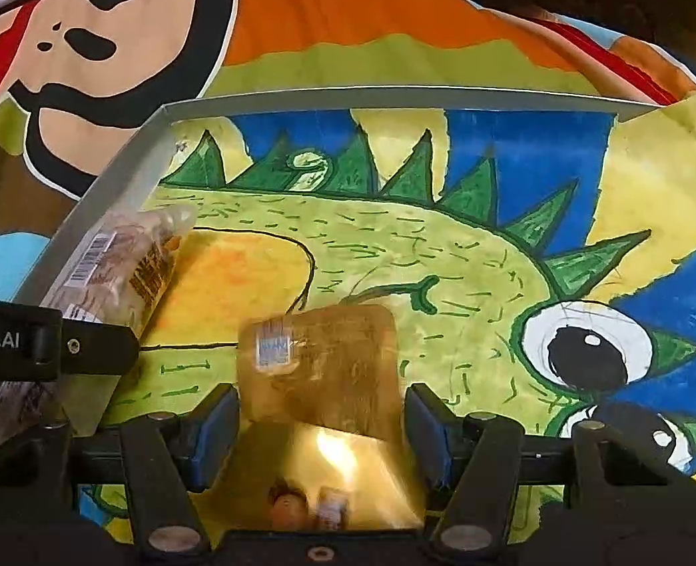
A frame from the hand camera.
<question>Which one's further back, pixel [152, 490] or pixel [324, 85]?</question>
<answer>Pixel [324, 85]</answer>
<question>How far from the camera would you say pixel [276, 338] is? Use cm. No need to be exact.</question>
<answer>15 centimetres</answer>
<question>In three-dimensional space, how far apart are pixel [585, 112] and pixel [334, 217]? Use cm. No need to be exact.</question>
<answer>15 centimetres</answer>
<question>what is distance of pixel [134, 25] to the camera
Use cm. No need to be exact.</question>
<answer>33 centimetres</answer>
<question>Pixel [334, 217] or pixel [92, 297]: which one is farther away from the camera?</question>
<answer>Pixel [334, 217]</answer>
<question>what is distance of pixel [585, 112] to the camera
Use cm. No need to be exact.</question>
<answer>24 centimetres</answer>
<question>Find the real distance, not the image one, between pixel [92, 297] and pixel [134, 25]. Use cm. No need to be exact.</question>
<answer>26 centimetres</answer>
